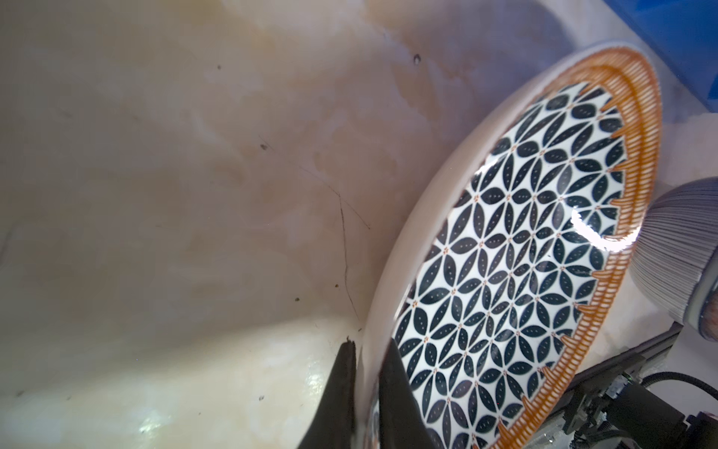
> How far off is point (111, 435) from whoever took this picture?
4 inches
> farther from camera: point (637, 409) than point (186, 141)? Return a boolean.
true
> Depth to point (558, 359), please.
7 inches
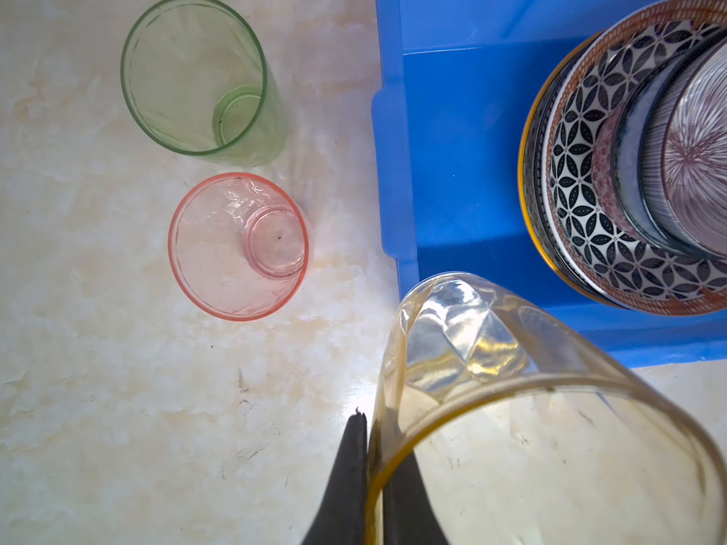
> How far off is point (270, 170) from whoever took this picture?
11 inches
> farther from camera: point (389, 363) than point (65, 82)? Return a boolean.
false
> Depth to point (221, 495), please.
12 inches
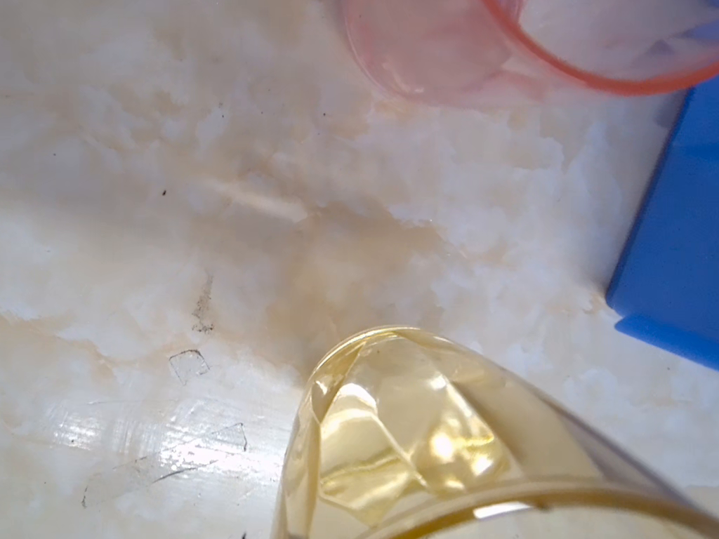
> How far off is point (372, 48) from whoever took this picture?
7 inches
> Depth to point (276, 241), please.
7 inches
